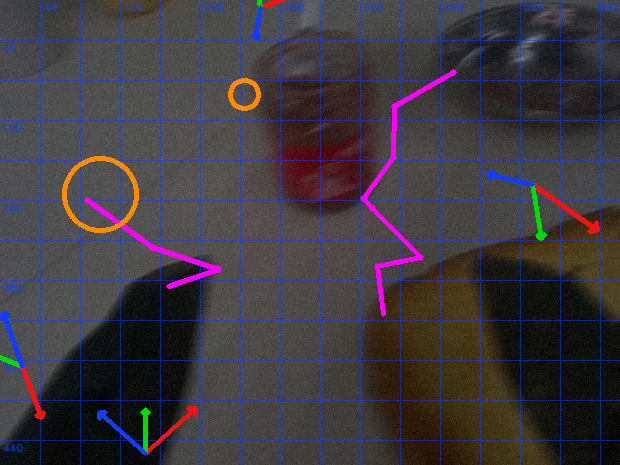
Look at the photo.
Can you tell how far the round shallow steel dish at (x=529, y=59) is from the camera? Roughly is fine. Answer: I'd say 29 centimetres.
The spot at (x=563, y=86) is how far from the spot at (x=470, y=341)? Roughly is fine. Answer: Close to 22 centimetres.
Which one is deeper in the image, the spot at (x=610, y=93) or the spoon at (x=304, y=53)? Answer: The spot at (x=610, y=93) is the more distant one.
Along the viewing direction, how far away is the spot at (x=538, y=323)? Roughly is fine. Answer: It's about 7 centimetres away.
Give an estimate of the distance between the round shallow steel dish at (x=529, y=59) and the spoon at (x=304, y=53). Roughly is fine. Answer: I'd say 21 centimetres.
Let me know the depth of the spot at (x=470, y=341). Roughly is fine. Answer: It's about 15 centimetres away.
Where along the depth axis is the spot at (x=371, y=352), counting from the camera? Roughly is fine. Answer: That's 15 centimetres.
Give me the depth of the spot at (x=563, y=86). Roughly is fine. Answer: It's 27 centimetres away.
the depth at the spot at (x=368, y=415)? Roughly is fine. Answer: The spot at (x=368, y=415) sits about 16 centimetres away.
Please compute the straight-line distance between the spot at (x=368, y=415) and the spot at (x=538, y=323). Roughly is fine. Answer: They're about 10 centimetres apart.
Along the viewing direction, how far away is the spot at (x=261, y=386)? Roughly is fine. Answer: Depth: 17 centimetres.
